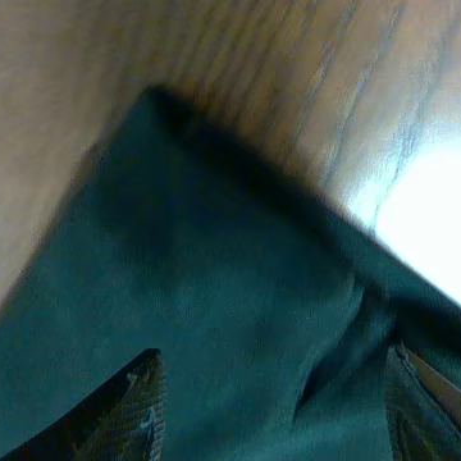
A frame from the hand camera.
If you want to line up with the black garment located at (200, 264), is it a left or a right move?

Confirmed: left.

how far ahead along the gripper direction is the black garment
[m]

0.061m forward.

